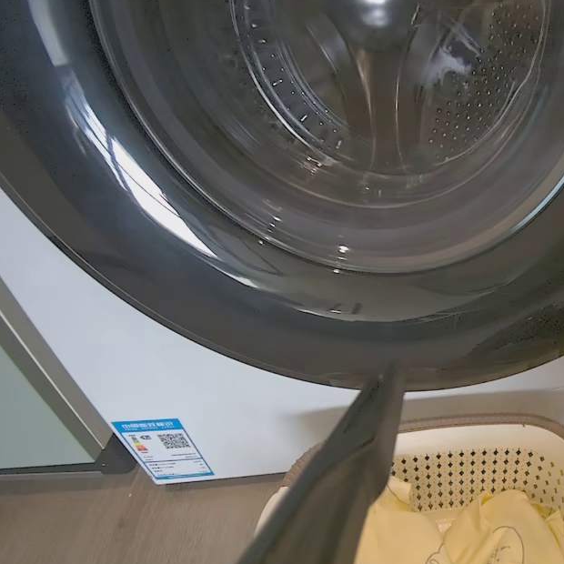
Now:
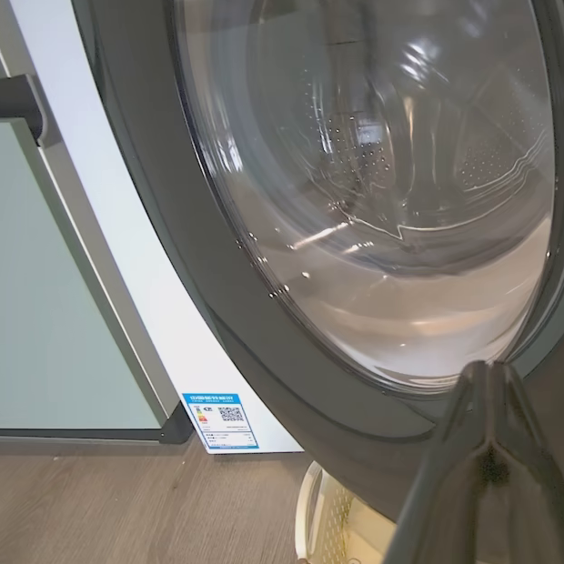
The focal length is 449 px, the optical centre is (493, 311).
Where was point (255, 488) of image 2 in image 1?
[213, 520]
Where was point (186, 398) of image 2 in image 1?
[118, 428]
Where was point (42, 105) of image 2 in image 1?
out of view
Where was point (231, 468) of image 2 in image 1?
[185, 498]
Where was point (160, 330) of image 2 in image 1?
[70, 352]
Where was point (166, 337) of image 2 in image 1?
[79, 359]
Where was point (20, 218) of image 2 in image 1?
out of view
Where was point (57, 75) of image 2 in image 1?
out of view
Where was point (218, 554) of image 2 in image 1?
out of view
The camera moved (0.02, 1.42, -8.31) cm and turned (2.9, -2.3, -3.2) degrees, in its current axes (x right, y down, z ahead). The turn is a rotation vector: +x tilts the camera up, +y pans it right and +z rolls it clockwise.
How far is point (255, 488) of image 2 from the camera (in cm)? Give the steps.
Match in image 1: (213, 520)
Lens distortion: too large to triangulate
Estimated depth: about 59.5 cm
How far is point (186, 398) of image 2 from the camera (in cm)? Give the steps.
Match in image 1: (118, 428)
Lens distortion: too large to triangulate
Estimated depth: about 53.5 cm
